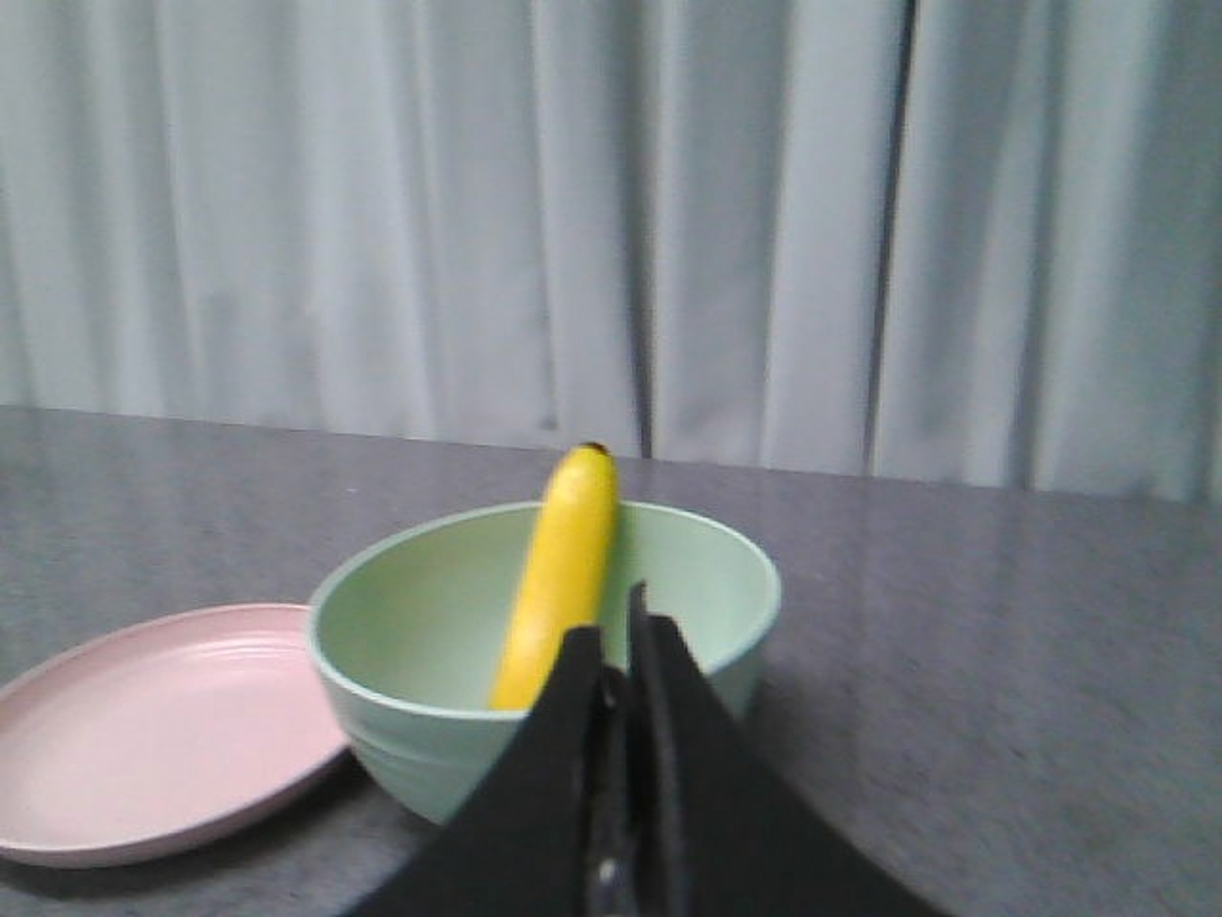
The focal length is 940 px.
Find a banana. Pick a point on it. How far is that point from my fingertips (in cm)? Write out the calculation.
Where the fingertips would meet: pixel (629, 694), depth ≈ 11.7 cm
Banana: pixel (556, 572), depth ≈ 44.3 cm
Ahead = object depth - fingertip depth = 44.3 - 11.7 = 32.6 cm
Right of the fingertips ≈ -2.6 cm
Down from the fingertips ≈ 3.2 cm
Straight-line distance = √(ahead² + right² + down²) = √(32.6² + (-2.6)² + 3.2²) = 32.9 cm
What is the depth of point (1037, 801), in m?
0.407
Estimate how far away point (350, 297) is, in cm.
92.6
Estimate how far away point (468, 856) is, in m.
0.068
